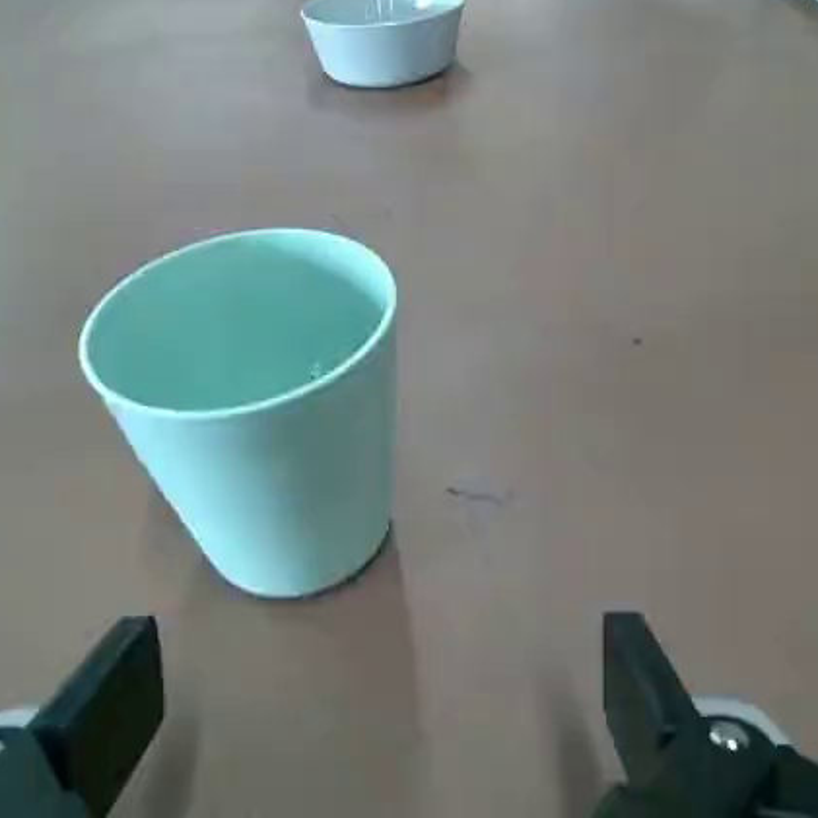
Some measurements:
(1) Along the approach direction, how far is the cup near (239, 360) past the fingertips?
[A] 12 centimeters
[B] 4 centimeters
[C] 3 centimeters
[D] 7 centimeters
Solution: [D] 7 centimeters
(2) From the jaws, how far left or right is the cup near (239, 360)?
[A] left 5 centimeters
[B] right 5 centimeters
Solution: [A] left 5 centimeters
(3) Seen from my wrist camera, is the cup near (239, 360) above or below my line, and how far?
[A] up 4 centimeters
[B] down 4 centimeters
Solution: [A] up 4 centimeters
